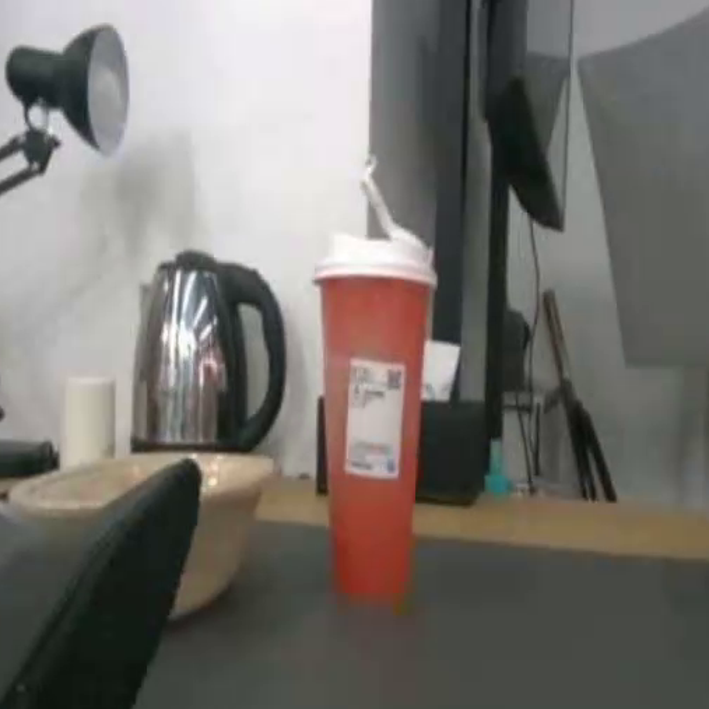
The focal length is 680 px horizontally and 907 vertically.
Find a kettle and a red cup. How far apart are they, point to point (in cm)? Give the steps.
Kettle: at (189, 404), depth: about 88.9 cm
Red cup: at (375, 281), depth: about 45.6 cm
Gap across the image: about 27.9 cm
Depth gap = 88.9 - 45.6 = 43.3 cm
Total distance = sqrt(gap across the image^2 + depth gap^2) = sqrt(27.9^2 + 43.3^2) = 51.5 cm
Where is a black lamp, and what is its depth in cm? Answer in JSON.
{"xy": [81, 79], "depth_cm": 82.6}
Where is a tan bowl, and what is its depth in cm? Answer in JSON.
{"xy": [227, 505], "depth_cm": 41.9}
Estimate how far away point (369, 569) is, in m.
0.48
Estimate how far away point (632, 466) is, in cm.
304.7
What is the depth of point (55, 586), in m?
0.09
